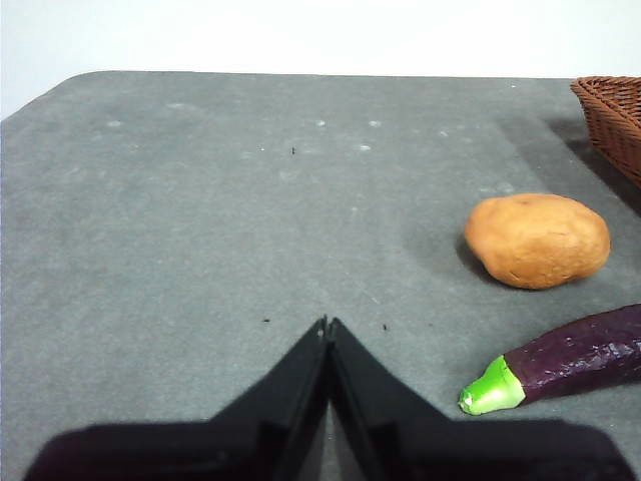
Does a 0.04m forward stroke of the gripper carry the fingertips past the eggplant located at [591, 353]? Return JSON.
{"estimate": false}

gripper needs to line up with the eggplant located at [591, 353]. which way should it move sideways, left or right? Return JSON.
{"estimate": "right"}

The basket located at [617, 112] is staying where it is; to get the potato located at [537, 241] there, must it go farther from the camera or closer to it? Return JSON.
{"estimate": "farther"}

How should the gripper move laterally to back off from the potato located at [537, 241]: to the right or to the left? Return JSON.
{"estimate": "left"}

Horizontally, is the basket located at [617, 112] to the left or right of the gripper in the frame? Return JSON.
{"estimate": "right"}

